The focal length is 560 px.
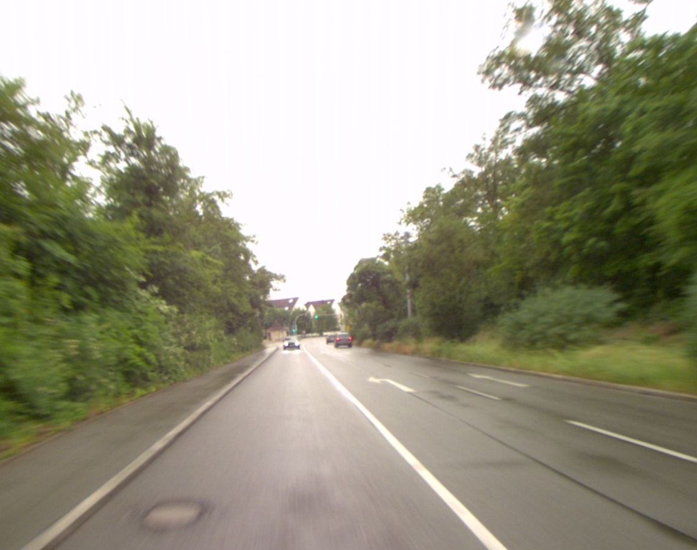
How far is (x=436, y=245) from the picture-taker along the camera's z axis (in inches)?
1206

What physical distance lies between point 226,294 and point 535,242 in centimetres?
1923

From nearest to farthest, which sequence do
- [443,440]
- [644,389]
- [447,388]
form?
[443,440], [644,389], [447,388]

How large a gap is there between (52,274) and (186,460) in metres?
7.76

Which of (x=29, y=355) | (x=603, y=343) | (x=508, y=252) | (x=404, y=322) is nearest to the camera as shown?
(x=29, y=355)

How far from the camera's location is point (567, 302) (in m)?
18.3

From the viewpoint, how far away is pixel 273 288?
65431mm

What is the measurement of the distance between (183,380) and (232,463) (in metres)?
11.6

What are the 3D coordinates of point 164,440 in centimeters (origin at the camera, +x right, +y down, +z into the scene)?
(-282, 249, 801)

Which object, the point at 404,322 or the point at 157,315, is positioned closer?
the point at 157,315

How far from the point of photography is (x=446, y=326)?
103 ft

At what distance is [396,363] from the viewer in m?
23.0

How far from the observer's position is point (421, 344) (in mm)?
33540

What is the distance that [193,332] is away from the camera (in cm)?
2242

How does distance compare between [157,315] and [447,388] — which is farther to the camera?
[157,315]

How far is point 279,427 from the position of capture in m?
8.87

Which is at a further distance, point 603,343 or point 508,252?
point 508,252

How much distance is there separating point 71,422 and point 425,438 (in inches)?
240

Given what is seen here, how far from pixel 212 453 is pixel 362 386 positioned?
726 cm

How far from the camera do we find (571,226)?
96.2 ft

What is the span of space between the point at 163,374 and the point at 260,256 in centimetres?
2330

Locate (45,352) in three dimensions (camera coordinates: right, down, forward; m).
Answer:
(-5.82, 1.47, 10.04)

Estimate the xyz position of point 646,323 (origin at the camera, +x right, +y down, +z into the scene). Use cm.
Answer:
(1231, 220, 2499)
